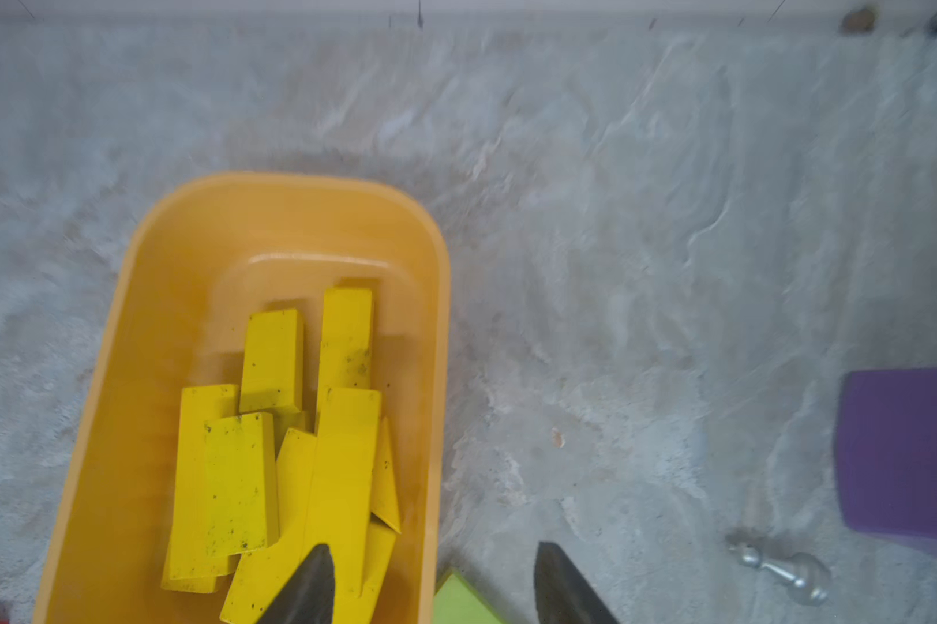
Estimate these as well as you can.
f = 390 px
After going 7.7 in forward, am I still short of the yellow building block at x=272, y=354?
No
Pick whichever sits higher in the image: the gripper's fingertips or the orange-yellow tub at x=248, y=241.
The orange-yellow tub at x=248, y=241
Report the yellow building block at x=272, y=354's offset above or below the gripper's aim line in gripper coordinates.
Down by 0.9 in
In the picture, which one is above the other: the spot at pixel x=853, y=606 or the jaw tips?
The jaw tips
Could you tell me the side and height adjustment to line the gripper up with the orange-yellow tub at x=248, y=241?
Left by 4.8 in; up by 1.1 in
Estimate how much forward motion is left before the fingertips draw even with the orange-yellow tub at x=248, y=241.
7.3 in
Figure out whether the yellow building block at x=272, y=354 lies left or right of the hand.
Left
